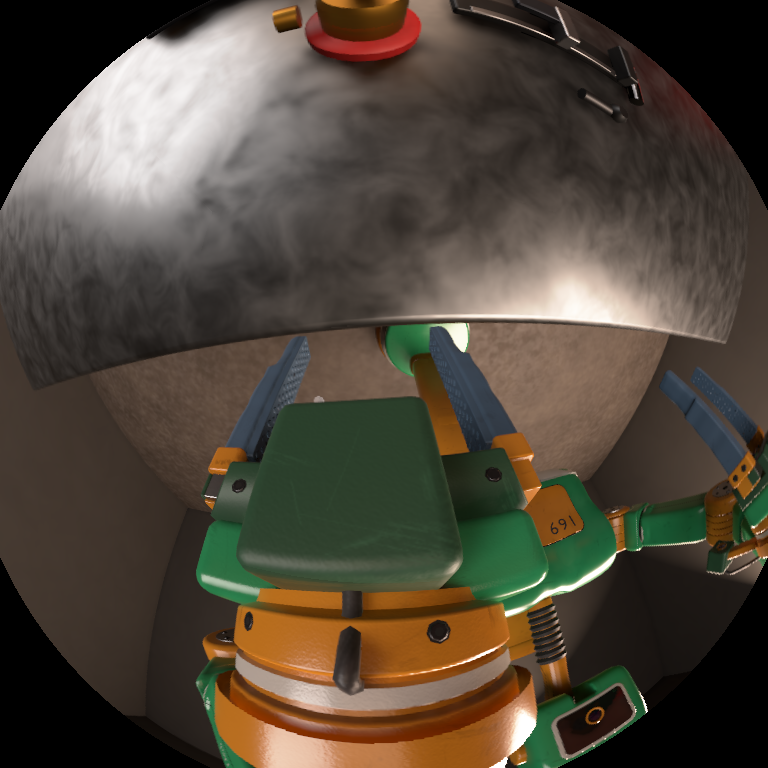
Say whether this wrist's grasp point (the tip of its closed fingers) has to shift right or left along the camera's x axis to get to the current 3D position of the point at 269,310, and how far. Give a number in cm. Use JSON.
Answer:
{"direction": "left", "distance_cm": 9.8}

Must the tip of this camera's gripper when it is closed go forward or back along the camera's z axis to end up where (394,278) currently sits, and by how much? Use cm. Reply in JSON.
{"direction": "forward", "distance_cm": 4.3}

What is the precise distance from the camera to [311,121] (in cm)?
12.0

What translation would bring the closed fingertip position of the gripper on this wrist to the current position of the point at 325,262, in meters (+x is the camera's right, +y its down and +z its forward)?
(-0.040, -0.076, 0.031)

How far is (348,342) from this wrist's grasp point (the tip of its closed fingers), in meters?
1.058

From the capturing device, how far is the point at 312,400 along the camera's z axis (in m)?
1.387

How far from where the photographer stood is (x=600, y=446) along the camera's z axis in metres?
1.948

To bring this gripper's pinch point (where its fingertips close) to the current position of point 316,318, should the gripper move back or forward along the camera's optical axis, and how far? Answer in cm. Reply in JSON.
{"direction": "forward", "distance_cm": 6.0}

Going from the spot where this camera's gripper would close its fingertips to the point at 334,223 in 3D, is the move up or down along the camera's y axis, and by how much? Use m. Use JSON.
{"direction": "up", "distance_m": 0.104}

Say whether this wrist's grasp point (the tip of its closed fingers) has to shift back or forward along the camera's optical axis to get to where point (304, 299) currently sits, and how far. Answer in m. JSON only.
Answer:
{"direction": "forward", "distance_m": 0.049}

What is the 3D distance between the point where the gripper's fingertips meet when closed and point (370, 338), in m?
1.045

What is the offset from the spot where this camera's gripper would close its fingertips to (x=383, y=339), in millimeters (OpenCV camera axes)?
(8, -153, 859)

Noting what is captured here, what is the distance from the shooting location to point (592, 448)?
6.366 feet

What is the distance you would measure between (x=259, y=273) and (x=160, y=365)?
5.387 ft

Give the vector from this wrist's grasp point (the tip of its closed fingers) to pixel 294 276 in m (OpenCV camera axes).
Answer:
(-0.069, -0.067, 0.036)

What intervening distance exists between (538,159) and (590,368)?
5.853 feet

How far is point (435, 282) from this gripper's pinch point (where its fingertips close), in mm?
96

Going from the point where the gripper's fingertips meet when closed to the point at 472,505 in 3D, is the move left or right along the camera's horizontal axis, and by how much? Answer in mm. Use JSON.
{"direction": "right", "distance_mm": 31}

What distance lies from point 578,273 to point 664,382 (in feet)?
0.493

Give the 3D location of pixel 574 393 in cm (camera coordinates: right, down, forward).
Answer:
(137.9, 6.9, 147.8)
